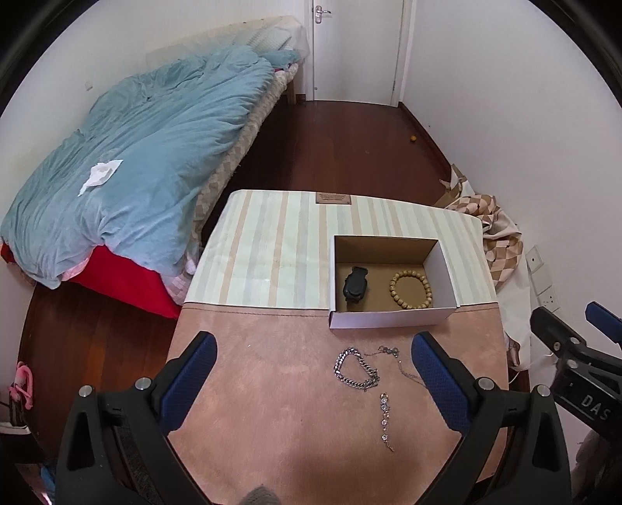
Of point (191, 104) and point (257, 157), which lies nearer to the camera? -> point (191, 104)
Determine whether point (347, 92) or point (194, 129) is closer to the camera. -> point (194, 129)
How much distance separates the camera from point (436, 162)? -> 1.39m
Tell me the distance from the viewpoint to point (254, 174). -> 1.27m
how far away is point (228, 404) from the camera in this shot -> 0.28m
